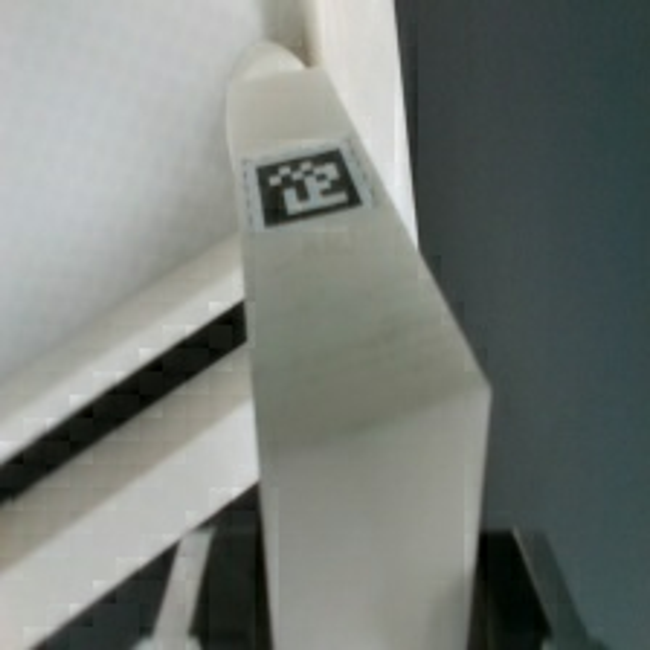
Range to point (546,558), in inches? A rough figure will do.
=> 4
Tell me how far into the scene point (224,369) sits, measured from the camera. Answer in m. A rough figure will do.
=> 0.17
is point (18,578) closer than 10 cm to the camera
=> no
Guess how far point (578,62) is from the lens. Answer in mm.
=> 216
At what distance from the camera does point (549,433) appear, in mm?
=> 262
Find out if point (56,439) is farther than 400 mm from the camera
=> no
